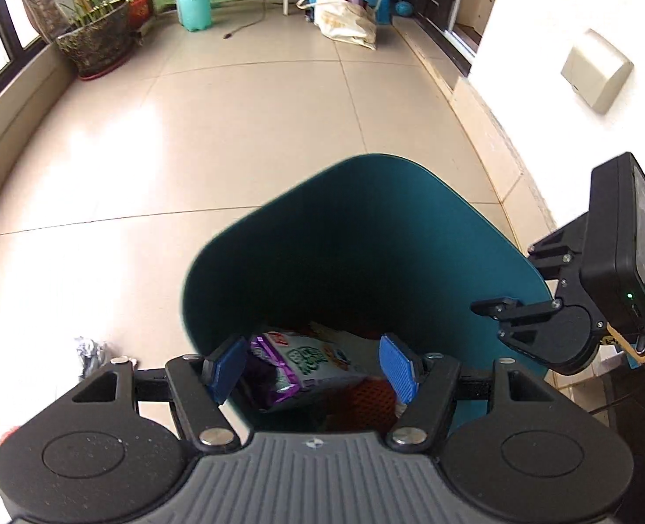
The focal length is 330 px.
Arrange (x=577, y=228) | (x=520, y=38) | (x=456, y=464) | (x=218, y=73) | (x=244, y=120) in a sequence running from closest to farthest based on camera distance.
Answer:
(x=456, y=464)
(x=577, y=228)
(x=520, y=38)
(x=244, y=120)
(x=218, y=73)

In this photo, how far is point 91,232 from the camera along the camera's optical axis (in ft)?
1.745

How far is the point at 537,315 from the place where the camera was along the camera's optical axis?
193 millimetres

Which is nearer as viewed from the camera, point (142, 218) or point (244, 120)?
point (142, 218)

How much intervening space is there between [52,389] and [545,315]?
66.7 cm

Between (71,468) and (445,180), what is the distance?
705 mm

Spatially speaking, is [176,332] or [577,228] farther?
[176,332]

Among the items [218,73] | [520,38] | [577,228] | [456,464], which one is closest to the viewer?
[456,464]

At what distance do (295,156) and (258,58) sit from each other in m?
0.490

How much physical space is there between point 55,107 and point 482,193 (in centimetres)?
134.1

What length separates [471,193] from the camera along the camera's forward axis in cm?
62.8

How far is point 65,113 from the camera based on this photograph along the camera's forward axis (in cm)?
74.0

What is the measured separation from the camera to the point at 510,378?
0.082 metres

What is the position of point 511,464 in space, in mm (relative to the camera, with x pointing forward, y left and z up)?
(46, -36, -38)

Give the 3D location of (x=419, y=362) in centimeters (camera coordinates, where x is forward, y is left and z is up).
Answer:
(10.0, -3.2, -3.2)

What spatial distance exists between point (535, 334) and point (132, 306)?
0.539m

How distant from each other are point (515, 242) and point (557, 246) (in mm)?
399

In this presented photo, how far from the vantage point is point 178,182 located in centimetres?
60.0

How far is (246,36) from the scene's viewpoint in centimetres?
94.8

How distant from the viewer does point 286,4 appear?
3.348 feet

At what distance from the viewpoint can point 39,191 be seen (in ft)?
1.905

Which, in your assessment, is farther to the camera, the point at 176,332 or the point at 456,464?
the point at 176,332

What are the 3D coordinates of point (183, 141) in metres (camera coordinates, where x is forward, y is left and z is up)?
(0.657, 0.312, 0.271)
